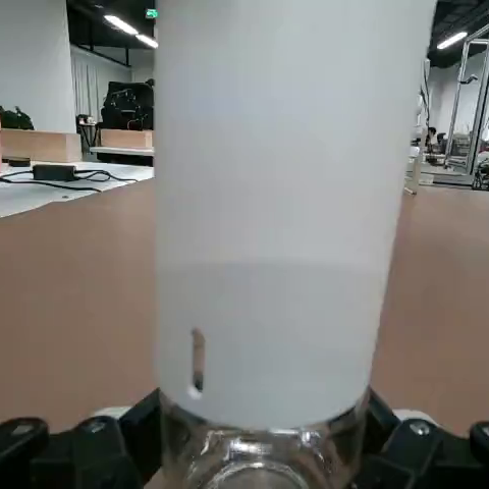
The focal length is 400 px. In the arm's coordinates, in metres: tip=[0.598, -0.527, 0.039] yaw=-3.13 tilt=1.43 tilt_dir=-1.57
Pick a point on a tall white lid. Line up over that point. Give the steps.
Tall white lid: pixel (280, 204)
Where the gripper would land: (267, 460)
Offset right in the picture ≈ 0.002 m
Offset up in the picture ≈ -0.055 m (as if seen from straight overhead; perspective puts the point's pixel above the landing spot)
Picture right, in the arm's axes = (cos(yaw), sin(yaw)) = (cos(-3.13), sin(-3.13)) = (-1.000, -0.012)
Picture up, in the arm's axes = (-sin(yaw), cos(yaw)) = (0.012, -1.000)
Move = offset right × picture right + offset up × picture up = 0.002 × (-1.000, -0.012) + (-0.055) × (0.012, -1.000) = (-0.003, 0.055) m
New position = tip + move = (0.598, -0.527) + (-0.003, 0.055) = (0.595, -0.472) m
Length of the move = √((-0.003)² + 0.055²) = 0.055 m
Already lined up (within 0.02 m)? 0.055 ≥ 0.02, so no
